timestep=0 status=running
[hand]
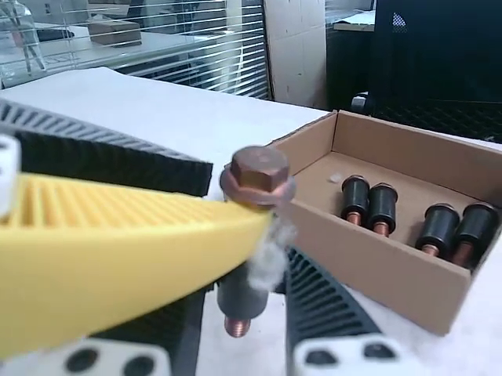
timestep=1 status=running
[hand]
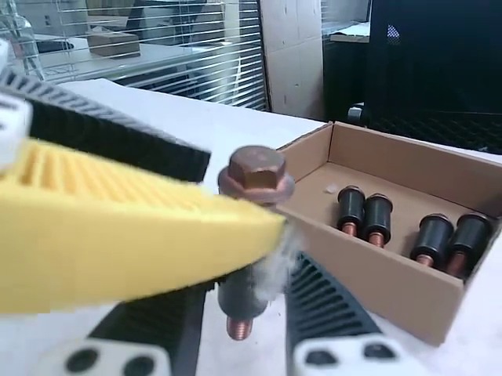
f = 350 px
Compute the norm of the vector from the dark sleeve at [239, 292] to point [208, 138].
Around 35.9 cm
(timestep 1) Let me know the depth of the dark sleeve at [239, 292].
Around 11.8 cm
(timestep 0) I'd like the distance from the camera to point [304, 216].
Around 21.3 cm
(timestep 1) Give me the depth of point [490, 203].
Around 28.7 cm
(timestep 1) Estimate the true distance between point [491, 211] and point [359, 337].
Around 26.6 cm
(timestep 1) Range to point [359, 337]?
Around 8.2 cm
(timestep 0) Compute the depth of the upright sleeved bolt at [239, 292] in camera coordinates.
Around 12.1 cm
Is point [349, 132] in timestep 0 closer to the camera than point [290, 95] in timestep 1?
Yes
